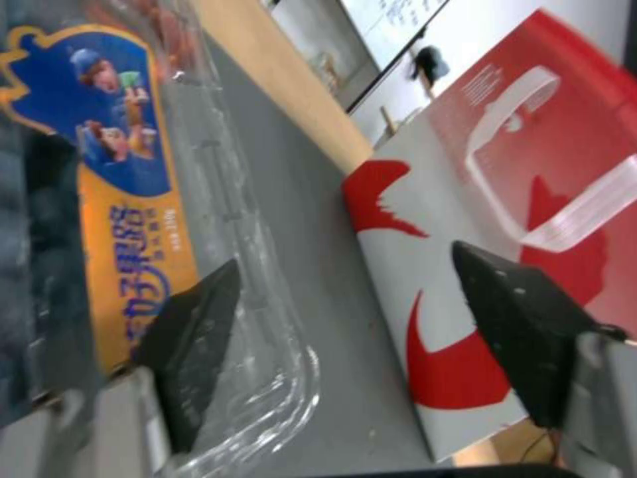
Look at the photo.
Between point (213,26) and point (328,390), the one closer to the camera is point (328,390).
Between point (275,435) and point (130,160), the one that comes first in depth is point (130,160).
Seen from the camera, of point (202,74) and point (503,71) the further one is point (503,71).
